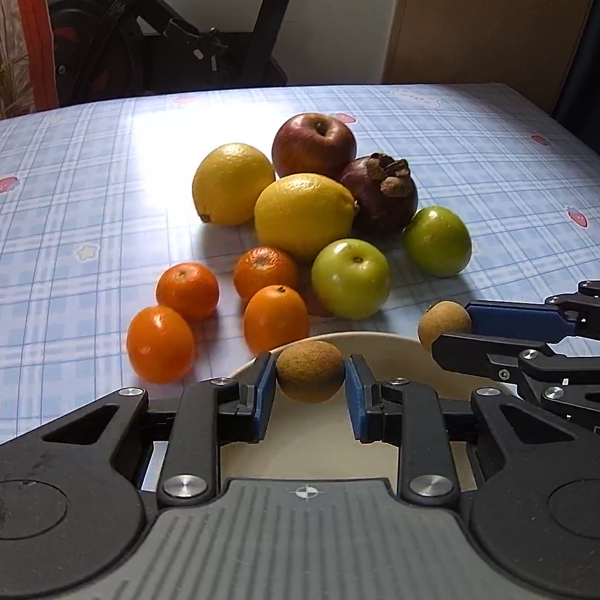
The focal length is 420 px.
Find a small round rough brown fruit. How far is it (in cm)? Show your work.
Position in the image: (308, 368)
Endpoints: (309, 340), (309, 402)
Apparent size = 402 - 340 = 62 px
Real size ≈ 2.3 cm
Distance = focal length * real size / apparent size = 420 * 2.3 / 62 = 15.6 cm
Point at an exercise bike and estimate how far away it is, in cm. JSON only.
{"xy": [107, 57], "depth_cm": 96.7}
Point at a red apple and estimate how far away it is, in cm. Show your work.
Position in the image: (311, 143)
Endpoints: (273, 144), (356, 147)
Apparent size = sqrt((356 - 273)^2 + (147 - 144)^2) = 83 px
Real size ≈ 6.3 cm
Distance = focal length * real size / apparent size = 420 * 6.3 / 83 = 31.9 cm
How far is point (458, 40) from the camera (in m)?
0.58
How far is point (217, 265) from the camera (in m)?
0.28
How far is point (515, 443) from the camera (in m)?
0.07
